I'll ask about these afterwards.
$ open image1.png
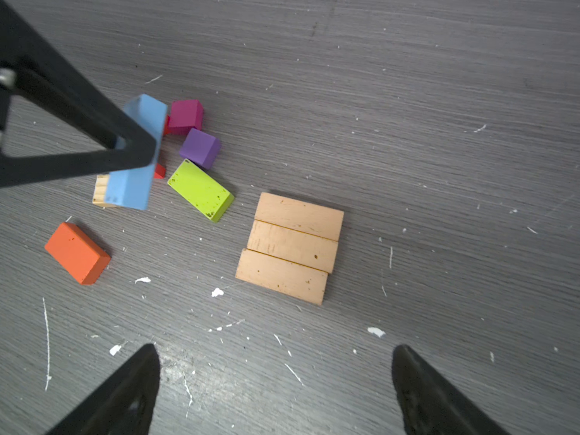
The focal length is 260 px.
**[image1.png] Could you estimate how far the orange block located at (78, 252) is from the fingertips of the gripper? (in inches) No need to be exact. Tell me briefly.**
10 inches in a straight line.

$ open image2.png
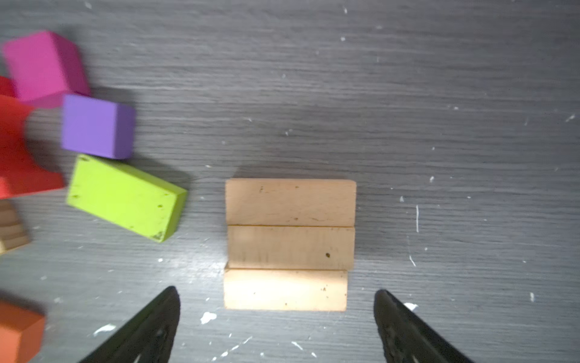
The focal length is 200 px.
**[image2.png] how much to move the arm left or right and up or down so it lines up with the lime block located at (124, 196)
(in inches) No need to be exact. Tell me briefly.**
3 inches to the left and 1 inch up, roughly.

